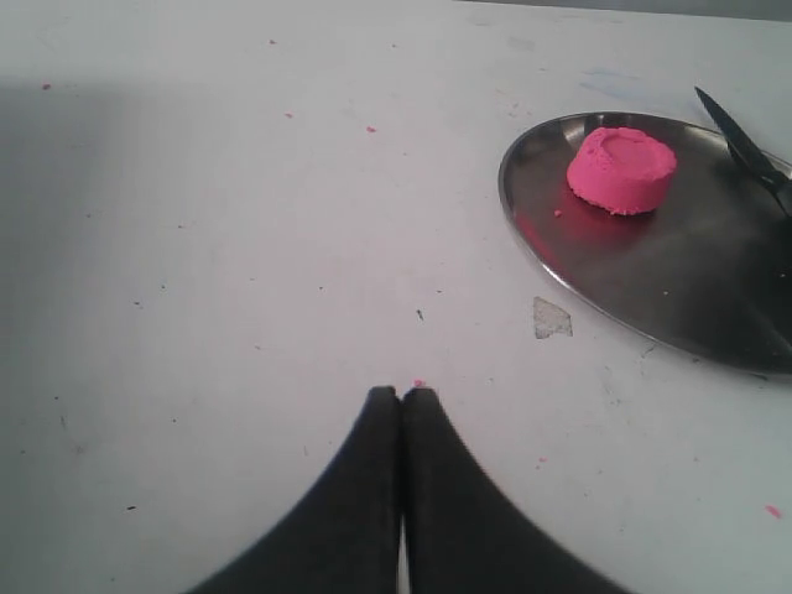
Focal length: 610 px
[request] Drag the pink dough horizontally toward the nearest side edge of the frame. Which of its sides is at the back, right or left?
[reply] left
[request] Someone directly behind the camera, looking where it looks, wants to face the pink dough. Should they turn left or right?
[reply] right
